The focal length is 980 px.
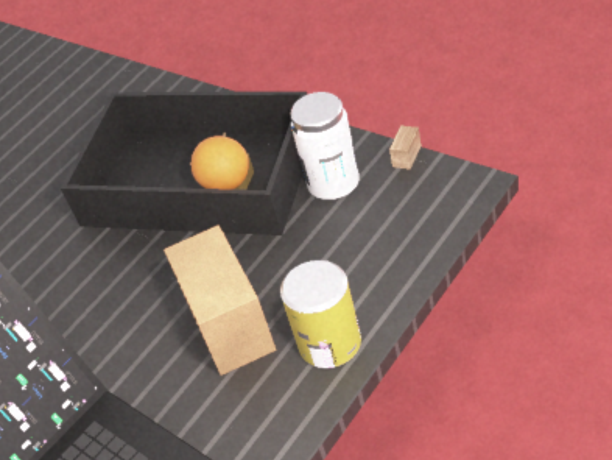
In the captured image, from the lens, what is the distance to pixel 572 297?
2.151m

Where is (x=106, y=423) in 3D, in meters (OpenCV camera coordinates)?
(-0.229, 0.222, 1.104)

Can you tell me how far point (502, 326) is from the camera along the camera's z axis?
2.132 meters

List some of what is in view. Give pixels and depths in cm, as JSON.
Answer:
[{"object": "jar", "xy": [324, 145], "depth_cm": 123.0}, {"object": "can", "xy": [321, 314], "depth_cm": 104.0}, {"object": "block", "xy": [405, 147], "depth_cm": 129.5}]

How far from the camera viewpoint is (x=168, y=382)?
114.2 cm

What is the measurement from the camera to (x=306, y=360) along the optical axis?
1.120 metres

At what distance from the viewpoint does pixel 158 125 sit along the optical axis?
57.40 inches

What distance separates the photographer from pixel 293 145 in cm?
130.5

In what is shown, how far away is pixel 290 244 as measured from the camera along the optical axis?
4.139ft

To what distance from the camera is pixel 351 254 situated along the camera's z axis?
1.228 m

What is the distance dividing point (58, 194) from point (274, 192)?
1.217 feet

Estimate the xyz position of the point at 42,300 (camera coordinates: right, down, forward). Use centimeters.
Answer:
(-34.9, 9.2, 127.8)
